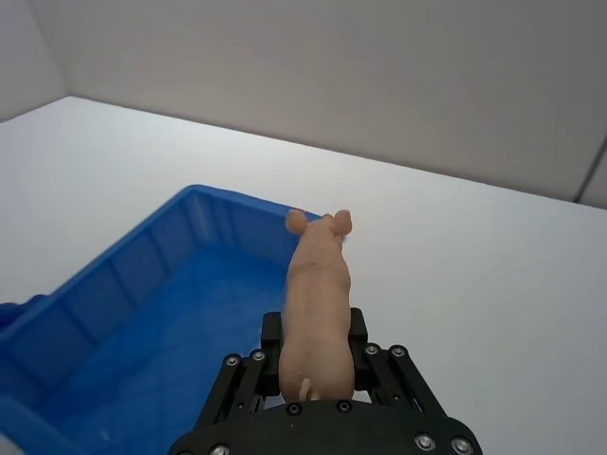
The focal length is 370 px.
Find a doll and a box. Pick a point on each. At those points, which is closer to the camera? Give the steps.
Doll: pixel (318, 283), depth: about 16.0 cm
Box: pixel (205, 205), depth: about 39.3 cm
Depths: 16.0 < 39.3
Closer to the camera: doll
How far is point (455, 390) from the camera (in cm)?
28.4
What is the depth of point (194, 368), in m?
0.308
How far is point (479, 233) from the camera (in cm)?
41.5
